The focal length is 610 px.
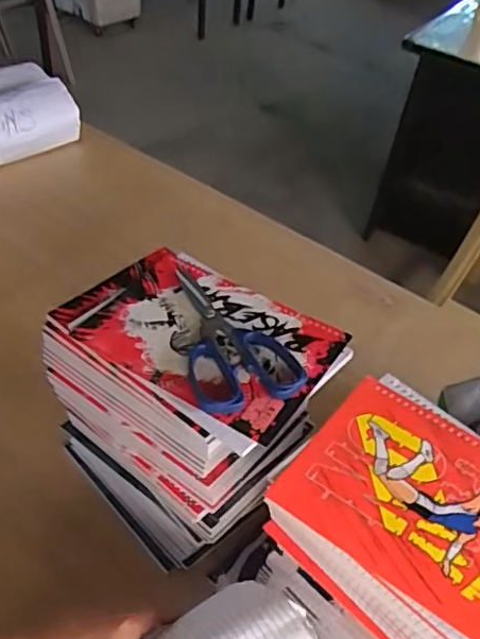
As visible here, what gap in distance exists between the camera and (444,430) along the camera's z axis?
47.0 centimetres

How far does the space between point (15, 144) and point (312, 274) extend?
61.0 centimetres

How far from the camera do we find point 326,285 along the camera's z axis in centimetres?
95.0

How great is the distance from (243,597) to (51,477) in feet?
0.98

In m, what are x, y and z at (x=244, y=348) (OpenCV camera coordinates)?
(0.003, 0.026, 0.511)

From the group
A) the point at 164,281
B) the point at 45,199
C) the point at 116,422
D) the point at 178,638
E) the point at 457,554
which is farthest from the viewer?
the point at 45,199

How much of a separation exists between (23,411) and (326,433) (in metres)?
0.41

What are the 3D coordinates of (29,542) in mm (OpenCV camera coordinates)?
(-234, 248, 633)

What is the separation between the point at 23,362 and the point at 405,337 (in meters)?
0.53

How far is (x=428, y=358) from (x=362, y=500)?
19.52 inches

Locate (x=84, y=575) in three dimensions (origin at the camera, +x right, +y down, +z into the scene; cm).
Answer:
(-16.6, 27.4, 60.9)

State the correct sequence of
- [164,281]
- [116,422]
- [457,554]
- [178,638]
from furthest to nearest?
[164,281] > [116,422] > [178,638] > [457,554]

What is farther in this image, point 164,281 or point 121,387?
point 164,281

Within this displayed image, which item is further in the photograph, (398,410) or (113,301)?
(113,301)

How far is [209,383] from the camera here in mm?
484

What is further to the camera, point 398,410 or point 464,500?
point 398,410

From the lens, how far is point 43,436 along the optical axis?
2.275ft

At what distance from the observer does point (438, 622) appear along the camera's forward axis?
0.36 metres

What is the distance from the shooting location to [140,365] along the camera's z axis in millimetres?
489

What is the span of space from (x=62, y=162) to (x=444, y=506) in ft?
3.31

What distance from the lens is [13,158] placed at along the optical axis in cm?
116.0

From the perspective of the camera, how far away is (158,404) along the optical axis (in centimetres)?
47.4

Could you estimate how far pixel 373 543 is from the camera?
0.39m
